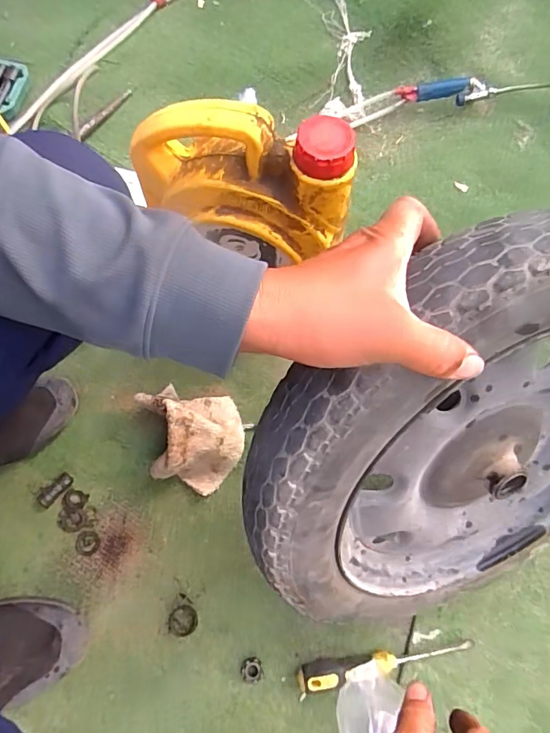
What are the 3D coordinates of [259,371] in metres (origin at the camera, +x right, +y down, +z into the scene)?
(-0.021, 0.007, 0.651)

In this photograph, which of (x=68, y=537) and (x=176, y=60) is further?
(x=176, y=60)

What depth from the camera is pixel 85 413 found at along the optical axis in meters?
0.658

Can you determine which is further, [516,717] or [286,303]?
[516,717]

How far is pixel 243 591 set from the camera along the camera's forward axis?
1.930ft

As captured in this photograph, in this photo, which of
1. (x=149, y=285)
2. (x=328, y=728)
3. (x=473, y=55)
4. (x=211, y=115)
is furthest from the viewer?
(x=473, y=55)

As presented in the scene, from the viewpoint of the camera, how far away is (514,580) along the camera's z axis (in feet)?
1.955

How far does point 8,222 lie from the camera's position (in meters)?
0.243

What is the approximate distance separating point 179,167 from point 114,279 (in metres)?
0.308

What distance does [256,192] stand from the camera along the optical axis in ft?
1.505

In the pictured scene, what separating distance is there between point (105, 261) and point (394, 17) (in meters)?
0.797

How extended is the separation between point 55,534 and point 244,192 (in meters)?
0.474

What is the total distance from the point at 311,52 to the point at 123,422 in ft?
2.242

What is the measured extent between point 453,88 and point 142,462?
0.749m

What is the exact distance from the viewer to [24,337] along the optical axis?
1.184 ft

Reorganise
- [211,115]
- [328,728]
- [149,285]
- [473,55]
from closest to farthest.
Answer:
[149,285], [211,115], [328,728], [473,55]

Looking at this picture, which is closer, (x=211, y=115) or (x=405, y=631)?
(x=211, y=115)

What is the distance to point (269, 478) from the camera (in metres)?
0.330

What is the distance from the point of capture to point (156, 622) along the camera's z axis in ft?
1.915

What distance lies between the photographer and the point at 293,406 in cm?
31.3

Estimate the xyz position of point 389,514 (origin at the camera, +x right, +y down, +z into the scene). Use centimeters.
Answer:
(9.8, 12.6, 40.9)

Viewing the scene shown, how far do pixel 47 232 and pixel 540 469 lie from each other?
481 millimetres

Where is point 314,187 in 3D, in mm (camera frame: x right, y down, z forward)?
(37, -166, 430)
